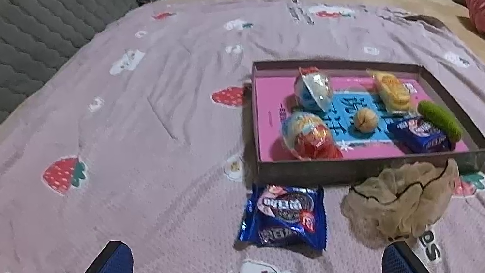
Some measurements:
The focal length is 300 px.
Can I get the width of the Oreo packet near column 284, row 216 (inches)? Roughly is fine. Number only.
3
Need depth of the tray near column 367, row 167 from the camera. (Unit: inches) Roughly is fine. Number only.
12
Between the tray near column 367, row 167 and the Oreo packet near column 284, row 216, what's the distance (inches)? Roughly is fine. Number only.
4
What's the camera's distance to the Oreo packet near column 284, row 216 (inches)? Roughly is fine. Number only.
10
